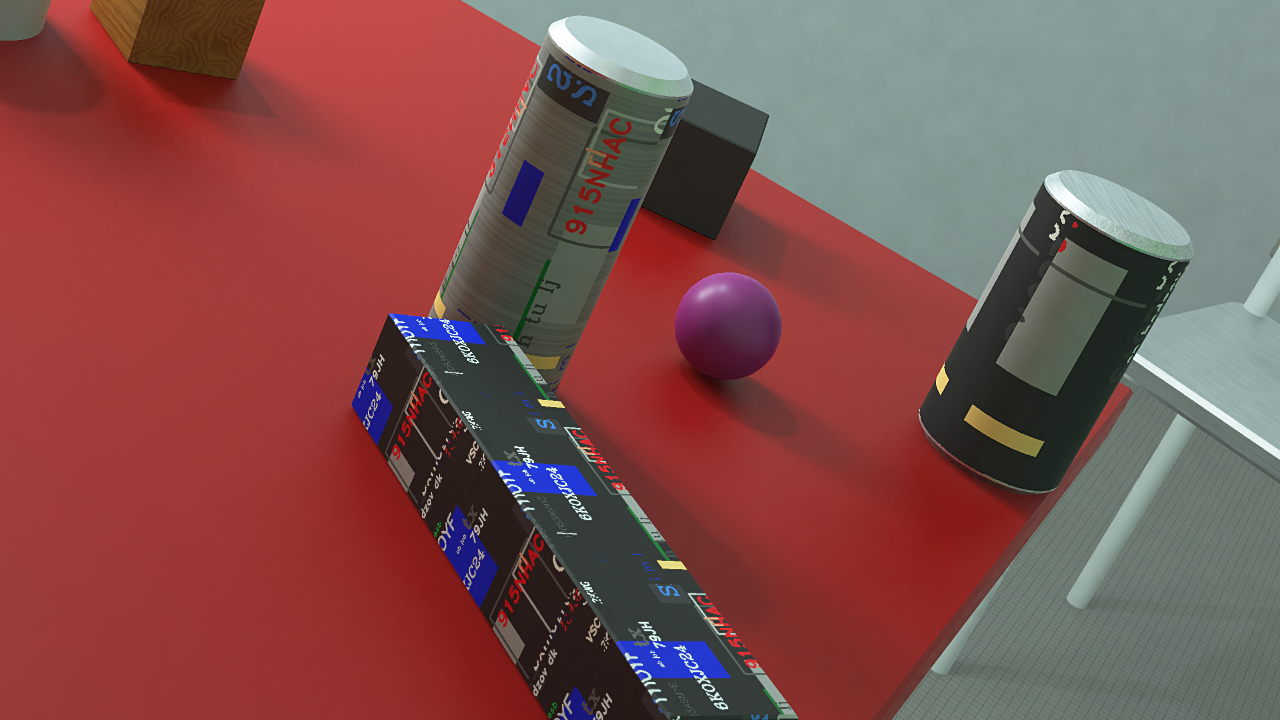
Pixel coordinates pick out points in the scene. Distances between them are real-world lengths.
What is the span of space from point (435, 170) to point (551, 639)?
0.36 m

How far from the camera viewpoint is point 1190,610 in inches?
113.52

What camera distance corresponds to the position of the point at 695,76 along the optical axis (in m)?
3.33

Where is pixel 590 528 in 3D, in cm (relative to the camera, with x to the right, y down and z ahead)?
(-1.5, 5.0, 61.5)

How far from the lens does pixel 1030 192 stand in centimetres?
346.7

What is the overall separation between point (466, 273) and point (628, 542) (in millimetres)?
147

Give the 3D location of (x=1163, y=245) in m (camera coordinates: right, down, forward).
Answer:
(0.204, -0.045, 0.813)

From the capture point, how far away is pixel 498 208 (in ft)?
2.33

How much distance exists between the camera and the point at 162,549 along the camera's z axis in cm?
58.6

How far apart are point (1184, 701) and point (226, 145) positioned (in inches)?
80.98

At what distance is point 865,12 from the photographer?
10.823 feet

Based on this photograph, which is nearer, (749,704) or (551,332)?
(749,704)

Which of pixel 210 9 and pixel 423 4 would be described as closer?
pixel 210 9

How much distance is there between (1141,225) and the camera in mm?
822

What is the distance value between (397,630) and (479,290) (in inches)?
6.25

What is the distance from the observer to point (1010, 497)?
85.7 cm

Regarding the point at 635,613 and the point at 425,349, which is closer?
the point at 635,613
